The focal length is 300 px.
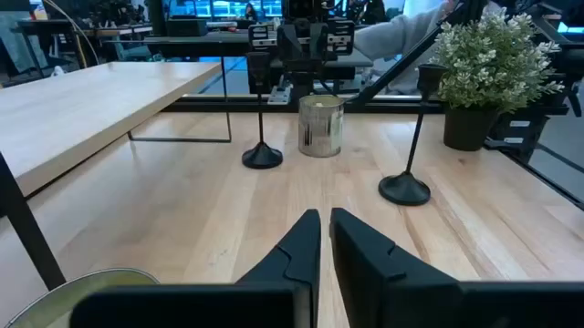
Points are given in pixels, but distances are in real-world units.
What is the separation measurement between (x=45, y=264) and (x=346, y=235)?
0.18 meters

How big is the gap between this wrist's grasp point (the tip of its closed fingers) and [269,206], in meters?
0.27

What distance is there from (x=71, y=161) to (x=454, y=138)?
0.54 meters

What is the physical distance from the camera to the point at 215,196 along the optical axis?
398 millimetres

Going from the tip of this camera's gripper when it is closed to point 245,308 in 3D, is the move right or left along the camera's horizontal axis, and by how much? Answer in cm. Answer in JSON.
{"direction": "left", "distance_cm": 1.6}

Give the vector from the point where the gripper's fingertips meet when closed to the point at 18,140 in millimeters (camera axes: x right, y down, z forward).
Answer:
(-194, -36, 85)

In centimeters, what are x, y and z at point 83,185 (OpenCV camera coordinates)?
(-30.6, 2.7, 42.4)

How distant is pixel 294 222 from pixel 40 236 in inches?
9.23

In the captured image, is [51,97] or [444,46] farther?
[444,46]

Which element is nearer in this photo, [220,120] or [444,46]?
[444,46]

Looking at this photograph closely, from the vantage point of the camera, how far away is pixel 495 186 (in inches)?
16.37

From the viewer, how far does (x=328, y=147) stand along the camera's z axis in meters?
0.50

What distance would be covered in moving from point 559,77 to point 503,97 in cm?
41.6

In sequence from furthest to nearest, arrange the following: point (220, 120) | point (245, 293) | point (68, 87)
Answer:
1. point (220, 120)
2. point (68, 87)
3. point (245, 293)

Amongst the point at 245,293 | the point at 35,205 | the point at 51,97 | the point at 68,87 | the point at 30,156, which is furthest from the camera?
the point at 35,205

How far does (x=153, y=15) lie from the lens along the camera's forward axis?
3.300 feet

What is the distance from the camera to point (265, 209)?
37.2cm

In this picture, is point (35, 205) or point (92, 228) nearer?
point (92, 228)

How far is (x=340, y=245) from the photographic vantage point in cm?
8.9

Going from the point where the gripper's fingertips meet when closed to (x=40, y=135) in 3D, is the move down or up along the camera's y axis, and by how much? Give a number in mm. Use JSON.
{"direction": "up", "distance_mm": 41}

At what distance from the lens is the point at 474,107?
46.8cm

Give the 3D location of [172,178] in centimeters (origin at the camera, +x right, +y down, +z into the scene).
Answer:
(-18.2, 1.7, 44.2)

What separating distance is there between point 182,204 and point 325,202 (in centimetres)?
18.4

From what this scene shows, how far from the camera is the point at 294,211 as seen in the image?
0.37m

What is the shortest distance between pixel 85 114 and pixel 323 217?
0.26 metres

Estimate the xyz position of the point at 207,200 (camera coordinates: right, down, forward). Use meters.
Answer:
(-0.114, 0.045, 0.387)

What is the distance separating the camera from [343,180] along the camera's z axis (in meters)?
0.43
